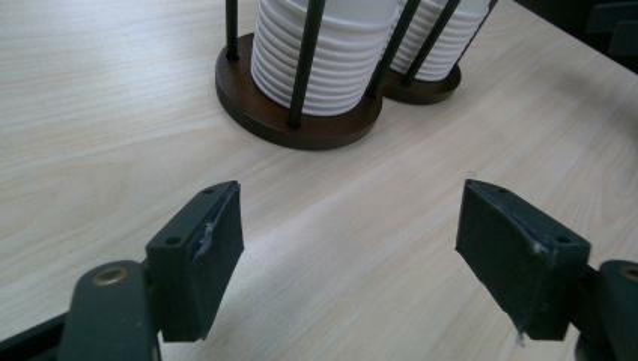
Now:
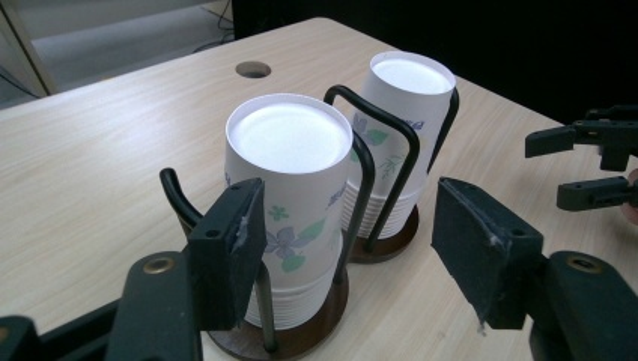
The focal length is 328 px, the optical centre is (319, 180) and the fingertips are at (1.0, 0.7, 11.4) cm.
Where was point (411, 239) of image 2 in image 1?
[452, 91]
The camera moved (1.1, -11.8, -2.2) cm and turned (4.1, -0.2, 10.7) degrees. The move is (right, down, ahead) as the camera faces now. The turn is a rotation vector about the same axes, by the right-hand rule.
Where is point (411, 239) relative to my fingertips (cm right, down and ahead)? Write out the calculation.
Same point in image 1: (452, 91)
Lens distortion: small
Without the rotation = (452, 91) rotated by (-4.1, 0.2, -10.7) degrees = (434, 93)
Shift in y = 93 - 239 = -146 px
Pixels from centre = 93 - 180 = -87 px
Depth = (focal length * move down - pixels from centre * move ahead) / shift = (328 * (-11.8) - (-87) * (-2.2)) / (-146) = (-3870.4 - 191.4) / (-146) = -4061.8 / (-146) = 27.8 cm
Right of the camera = (x - centre x) * depth / focal length = (411 - 319) * 27.8 / 328 = 7.8 cm
Down from the camera = (y - centre y) * depth / focal length = (239 - 180) * 27.8 / 328 = 5.0 cm
Offset = (right, down, depth) - fingertips = (7.8, 5.0, 27.8) - (1.0, 0.7, 11.4) = (6.8, 4.3, 16.4) cm
If I closed now, would that point be between the fingertips? no
